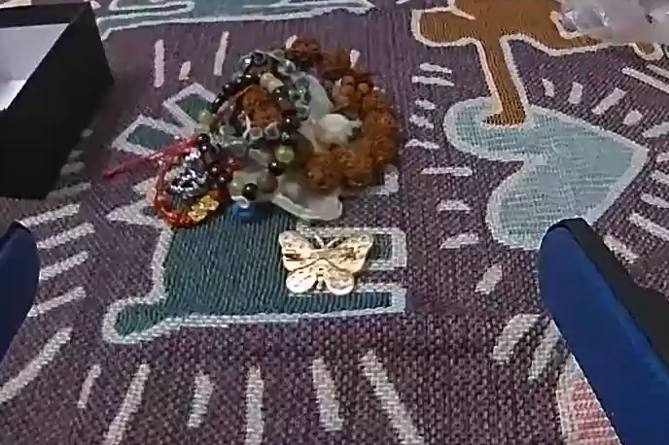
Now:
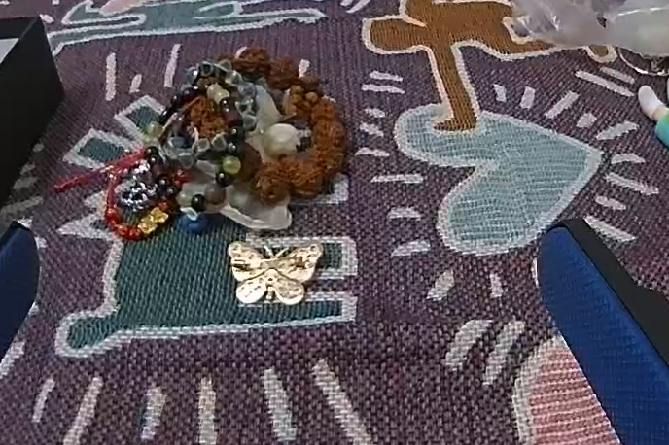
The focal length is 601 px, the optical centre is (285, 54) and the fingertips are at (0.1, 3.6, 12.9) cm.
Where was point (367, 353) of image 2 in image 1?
[415, 344]
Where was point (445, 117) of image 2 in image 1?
[494, 110]
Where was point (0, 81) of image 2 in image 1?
[49, 66]
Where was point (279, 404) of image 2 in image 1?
[327, 394]
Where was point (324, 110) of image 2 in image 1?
[375, 101]
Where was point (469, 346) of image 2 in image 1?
[516, 340]
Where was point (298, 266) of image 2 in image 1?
[349, 257]
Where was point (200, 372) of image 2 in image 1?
[249, 361]
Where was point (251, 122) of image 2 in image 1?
[304, 112]
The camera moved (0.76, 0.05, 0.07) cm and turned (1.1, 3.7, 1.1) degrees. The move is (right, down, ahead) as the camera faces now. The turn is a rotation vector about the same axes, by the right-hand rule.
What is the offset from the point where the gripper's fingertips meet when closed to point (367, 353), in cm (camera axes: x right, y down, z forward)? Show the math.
Same point in image 1: (415, 344)
Lens distortion: too large to triangulate
Depth: about 20.3 cm
Right of the camera: about 3.0 cm
Down from the camera: about 11.1 cm
From the fingertips = (right, down, depth) - fingertips = (3.0, 11.1, 20.3) - (0.1, 3.6, 12.9) = (2.9, 7.5, 7.4) cm
If I closed now, would that point be between the fingertips? no
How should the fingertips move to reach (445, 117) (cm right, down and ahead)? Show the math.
Same point in image 1: (494, 110)
Lens distortion: small
Without the rotation = (494, 110) rotated by (-1.1, -3.7, -1.1) degrees = (453, 117)
Parallax in x = 453 - 445 = 8 px, too small to triangulate
Depth: about 33.2 cm
Right of the camera: about 9.1 cm
Down from the camera: about 3.5 cm
From the fingertips = (right, down, depth) - fingertips = (9.1, 3.5, 33.2) - (0.1, 3.6, 12.9) = (9.0, -0.1, 20.3) cm
If I closed now, would that point be between the fingertips? no
